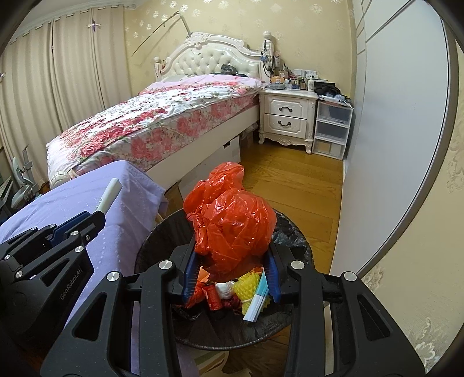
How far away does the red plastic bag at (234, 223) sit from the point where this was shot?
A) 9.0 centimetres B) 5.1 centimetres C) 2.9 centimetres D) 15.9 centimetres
A
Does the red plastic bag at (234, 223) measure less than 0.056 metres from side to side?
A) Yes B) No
A
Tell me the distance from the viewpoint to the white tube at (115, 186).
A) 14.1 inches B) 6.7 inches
B
